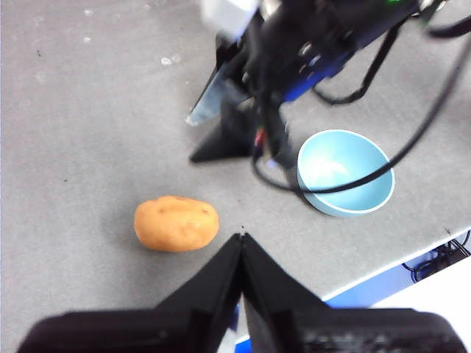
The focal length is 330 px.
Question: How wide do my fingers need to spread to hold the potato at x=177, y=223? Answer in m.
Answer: 0.061m

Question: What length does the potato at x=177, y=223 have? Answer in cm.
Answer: 9.1cm

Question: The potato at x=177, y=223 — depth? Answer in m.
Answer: 0.350m

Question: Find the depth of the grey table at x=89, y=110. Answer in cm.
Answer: 48.1cm

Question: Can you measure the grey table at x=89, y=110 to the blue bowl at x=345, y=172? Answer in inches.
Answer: 14.7in

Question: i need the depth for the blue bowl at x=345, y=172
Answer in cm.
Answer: 46.1cm

